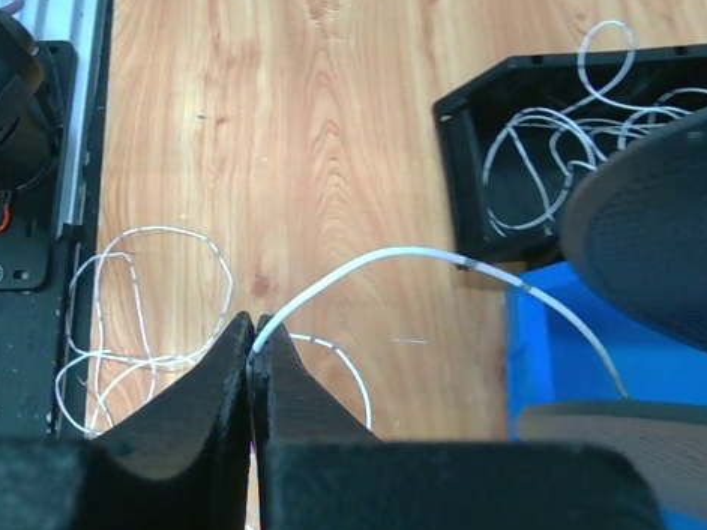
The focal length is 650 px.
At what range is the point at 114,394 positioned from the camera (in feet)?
1.34

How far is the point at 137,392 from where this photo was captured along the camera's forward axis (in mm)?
410

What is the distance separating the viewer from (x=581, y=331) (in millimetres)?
427

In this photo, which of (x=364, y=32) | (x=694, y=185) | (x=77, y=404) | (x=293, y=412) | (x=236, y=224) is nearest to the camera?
(x=293, y=412)

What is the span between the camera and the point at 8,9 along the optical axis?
40.4 cm

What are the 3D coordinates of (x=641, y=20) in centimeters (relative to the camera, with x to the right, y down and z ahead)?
(22.2, -19.0, 51.9)

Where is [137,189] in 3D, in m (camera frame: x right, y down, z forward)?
(-0.157, -0.054, 0.452)

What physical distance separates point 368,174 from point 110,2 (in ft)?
0.88

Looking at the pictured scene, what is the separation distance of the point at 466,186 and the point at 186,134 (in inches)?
8.08

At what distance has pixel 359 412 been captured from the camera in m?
0.42

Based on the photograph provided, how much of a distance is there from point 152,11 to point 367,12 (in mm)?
172

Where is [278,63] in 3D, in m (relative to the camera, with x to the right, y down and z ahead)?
(-0.059, -0.155, 0.490)

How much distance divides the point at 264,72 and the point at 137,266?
177 millimetres

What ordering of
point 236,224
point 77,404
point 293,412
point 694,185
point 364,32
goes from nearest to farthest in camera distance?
point 293,412
point 694,185
point 77,404
point 236,224
point 364,32

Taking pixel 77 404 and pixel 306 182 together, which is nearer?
pixel 77 404

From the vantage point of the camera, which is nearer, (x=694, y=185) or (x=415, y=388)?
(x=694, y=185)

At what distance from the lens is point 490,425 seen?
1.375 ft

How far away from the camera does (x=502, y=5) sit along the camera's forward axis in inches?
20.34

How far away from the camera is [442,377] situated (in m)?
0.43

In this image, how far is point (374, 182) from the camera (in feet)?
1.52

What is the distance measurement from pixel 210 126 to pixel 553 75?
0.24m

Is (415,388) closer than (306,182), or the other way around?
(415,388)

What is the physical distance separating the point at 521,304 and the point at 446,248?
0.08 metres
